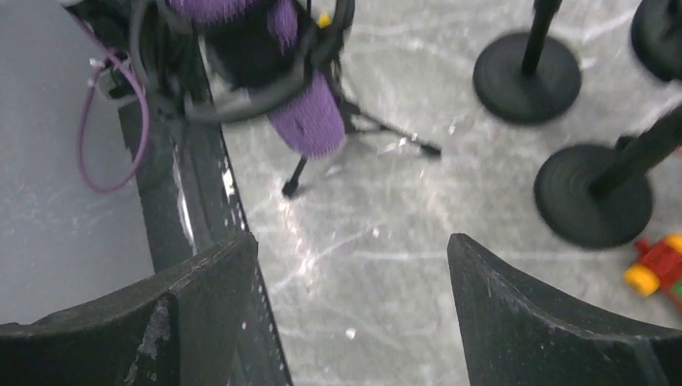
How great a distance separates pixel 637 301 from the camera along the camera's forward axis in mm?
376

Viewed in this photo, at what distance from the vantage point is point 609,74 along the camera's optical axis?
17.35 inches

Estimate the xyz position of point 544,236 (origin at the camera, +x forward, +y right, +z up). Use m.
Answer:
(0.411, 0.205, -0.043)

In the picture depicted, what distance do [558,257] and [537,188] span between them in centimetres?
7.1

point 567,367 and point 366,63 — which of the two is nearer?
point 567,367

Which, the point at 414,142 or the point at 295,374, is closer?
the point at 295,374

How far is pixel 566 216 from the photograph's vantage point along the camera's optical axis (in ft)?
1.31

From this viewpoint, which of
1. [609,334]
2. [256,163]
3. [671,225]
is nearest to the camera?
[609,334]

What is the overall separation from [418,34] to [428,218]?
23.1cm

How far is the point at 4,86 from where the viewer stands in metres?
0.64

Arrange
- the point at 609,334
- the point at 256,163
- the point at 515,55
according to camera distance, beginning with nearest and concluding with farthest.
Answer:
the point at 609,334 < the point at 515,55 < the point at 256,163

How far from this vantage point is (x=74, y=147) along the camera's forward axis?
0.58 meters

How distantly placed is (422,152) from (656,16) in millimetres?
253

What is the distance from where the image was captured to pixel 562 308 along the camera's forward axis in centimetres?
7.8

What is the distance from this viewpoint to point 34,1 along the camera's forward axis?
67.8 cm

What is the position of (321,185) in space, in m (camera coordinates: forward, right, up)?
(0.483, -0.021, 0.009)

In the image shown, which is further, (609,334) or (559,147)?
(559,147)

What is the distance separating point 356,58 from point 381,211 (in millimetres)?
199

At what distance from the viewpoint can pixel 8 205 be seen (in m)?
0.57

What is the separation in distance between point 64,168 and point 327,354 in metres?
0.42

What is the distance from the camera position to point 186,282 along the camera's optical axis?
3.88 inches

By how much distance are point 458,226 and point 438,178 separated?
0.184 ft

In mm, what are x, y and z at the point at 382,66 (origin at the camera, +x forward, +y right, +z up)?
(508, 51, 154)
